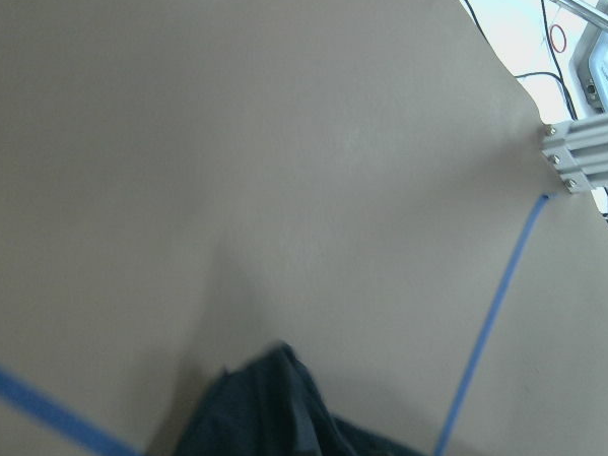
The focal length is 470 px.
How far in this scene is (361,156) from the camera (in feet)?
1.033

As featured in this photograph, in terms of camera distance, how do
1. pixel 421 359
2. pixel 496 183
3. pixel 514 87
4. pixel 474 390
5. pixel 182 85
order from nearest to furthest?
pixel 182 85 → pixel 421 359 → pixel 474 390 → pixel 496 183 → pixel 514 87

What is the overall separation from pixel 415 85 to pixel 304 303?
18.5cm

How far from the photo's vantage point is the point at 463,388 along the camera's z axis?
1.120 ft

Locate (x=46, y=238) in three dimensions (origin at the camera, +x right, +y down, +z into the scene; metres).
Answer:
(-0.116, 0.005, 0.215)

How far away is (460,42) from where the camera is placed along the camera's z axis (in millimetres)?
381

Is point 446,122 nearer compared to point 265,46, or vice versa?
point 265,46

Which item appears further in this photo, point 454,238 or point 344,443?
point 454,238

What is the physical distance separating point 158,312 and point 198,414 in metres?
0.056

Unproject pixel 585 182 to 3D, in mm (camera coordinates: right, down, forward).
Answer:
(254, -41, 421)

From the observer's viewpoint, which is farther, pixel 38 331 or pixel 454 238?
pixel 454 238

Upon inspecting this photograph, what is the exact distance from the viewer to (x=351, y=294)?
11.77 inches

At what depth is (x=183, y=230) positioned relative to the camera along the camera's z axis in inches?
9.77

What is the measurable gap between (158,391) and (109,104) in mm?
144

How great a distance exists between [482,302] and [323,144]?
17.7 centimetres

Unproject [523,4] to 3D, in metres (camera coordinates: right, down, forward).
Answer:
(0.293, -0.299, 0.623)

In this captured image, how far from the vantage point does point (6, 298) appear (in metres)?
0.205

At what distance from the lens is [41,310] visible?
0.211 meters

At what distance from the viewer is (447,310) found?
0.339 meters

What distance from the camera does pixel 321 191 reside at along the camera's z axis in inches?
11.63

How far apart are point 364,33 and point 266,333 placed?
0.214 metres

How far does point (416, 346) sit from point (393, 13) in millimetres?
239

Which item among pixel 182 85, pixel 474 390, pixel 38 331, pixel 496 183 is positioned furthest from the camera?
pixel 496 183
